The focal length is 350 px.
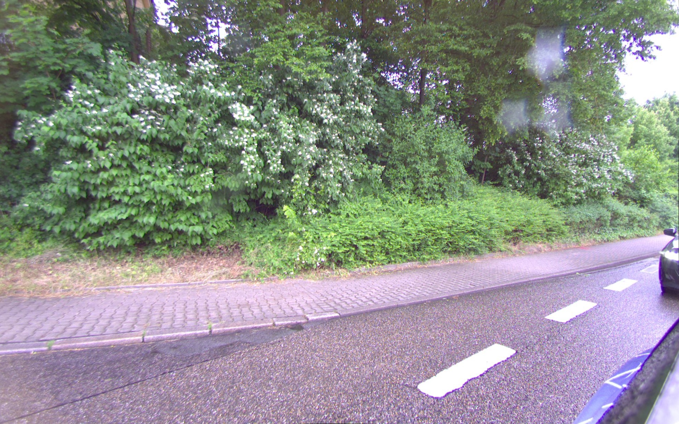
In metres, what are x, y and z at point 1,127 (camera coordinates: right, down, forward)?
(-7.18, -1.67, 7.56)

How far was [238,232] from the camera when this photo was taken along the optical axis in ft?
24.1

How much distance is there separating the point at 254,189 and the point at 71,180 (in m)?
3.04

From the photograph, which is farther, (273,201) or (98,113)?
(273,201)

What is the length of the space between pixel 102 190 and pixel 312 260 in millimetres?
3739

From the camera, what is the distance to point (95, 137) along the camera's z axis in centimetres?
570

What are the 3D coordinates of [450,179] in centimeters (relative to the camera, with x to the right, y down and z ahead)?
(314, -76, 957)

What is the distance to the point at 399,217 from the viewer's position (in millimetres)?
8161

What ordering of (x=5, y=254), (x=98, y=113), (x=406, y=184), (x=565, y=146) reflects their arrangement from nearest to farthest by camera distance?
(x=98, y=113) < (x=5, y=254) < (x=406, y=184) < (x=565, y=146)

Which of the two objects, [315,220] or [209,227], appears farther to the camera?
[315,220]

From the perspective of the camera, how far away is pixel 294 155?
6.91 meters

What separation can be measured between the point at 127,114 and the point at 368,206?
4.88 meters

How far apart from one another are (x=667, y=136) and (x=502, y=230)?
3184cm

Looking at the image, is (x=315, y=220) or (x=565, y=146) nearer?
(x=315, y=220)

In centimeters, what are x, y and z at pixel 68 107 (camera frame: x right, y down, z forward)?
(-395, -143, 520)

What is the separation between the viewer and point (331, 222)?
730 cm

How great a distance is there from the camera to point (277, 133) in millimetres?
6942

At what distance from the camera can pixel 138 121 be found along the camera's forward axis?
572 cm

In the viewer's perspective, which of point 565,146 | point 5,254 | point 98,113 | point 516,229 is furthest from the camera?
point 565,146

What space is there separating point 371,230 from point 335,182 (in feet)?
4.18

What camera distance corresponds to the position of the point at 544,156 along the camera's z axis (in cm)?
1316

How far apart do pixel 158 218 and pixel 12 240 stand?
257cm

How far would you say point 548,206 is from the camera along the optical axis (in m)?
11.3
